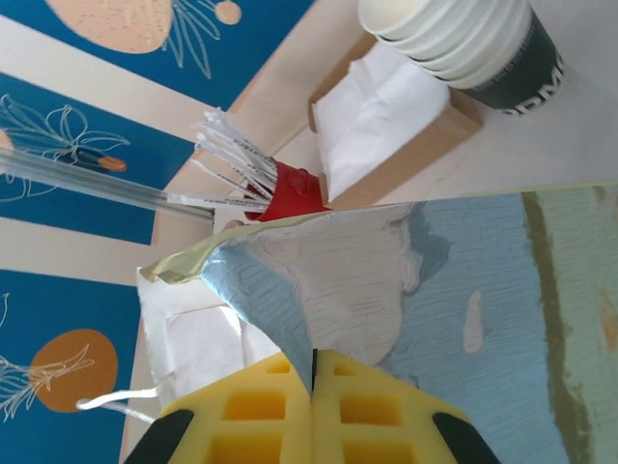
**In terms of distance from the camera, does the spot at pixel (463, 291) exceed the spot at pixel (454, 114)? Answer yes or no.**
No

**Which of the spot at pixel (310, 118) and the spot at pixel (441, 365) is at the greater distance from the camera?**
The spot at pixel (310, 118)

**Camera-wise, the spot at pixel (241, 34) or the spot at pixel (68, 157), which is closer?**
The spot at pixel (241, 34)

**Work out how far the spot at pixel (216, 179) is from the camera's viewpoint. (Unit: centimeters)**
93.5 centimeters

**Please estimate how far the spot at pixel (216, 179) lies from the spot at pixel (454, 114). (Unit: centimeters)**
66.6 centimeters

